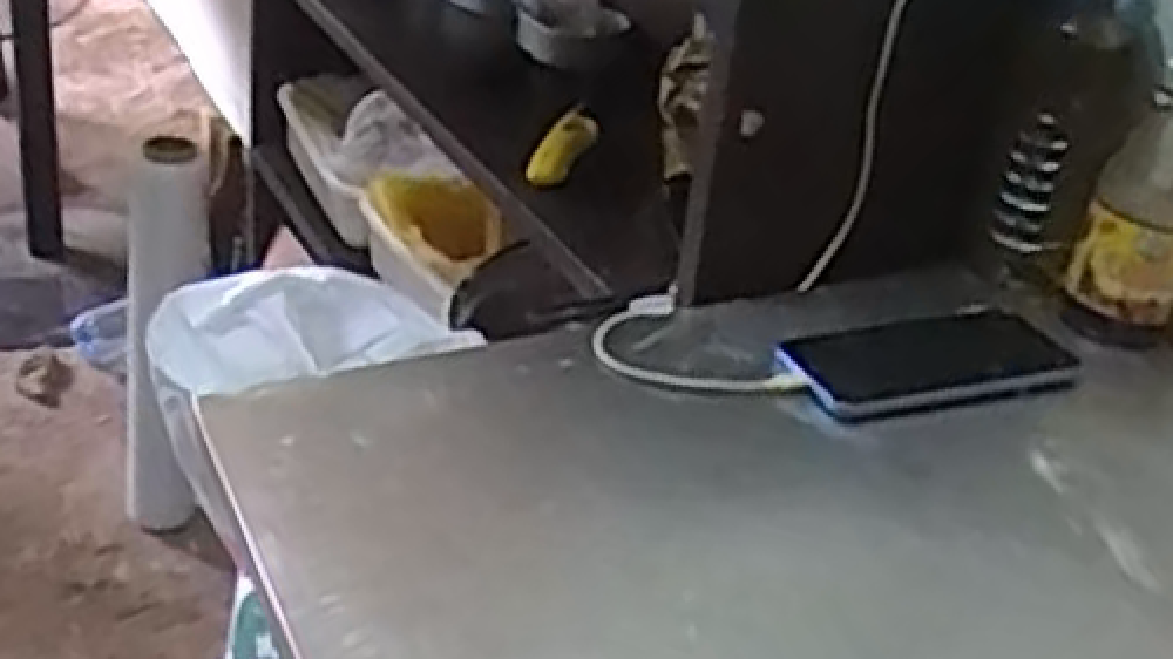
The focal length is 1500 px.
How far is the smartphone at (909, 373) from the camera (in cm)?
87.7
